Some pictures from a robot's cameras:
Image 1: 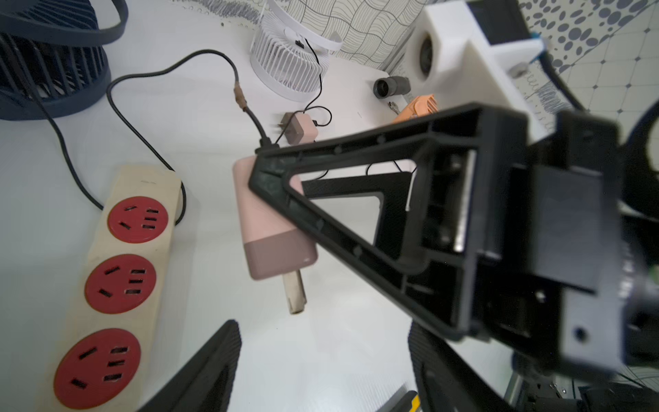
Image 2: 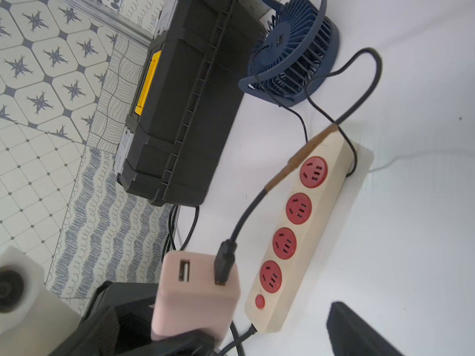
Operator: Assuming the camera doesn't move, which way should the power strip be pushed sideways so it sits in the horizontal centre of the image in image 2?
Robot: left
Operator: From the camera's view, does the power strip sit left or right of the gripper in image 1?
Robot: left
